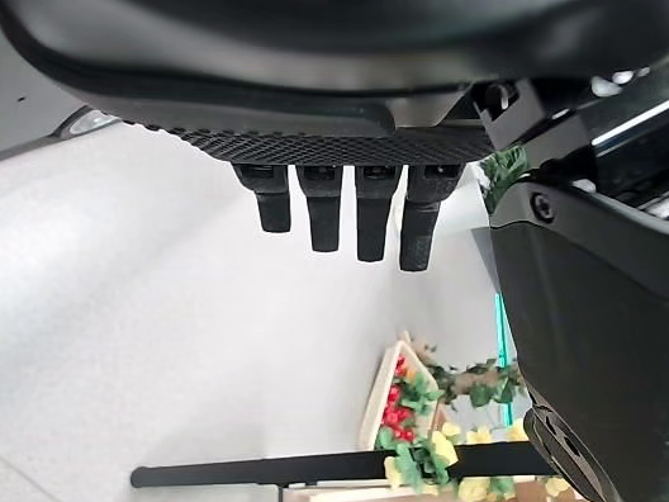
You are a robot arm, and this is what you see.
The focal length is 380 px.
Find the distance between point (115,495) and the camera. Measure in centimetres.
55.9 centimetres
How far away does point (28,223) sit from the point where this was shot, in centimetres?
60.6 centimetres
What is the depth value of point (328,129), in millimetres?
63 millimetres
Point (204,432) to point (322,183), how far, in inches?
28.7 inches
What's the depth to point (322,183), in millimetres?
132 millimetres
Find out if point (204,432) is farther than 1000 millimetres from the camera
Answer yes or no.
no
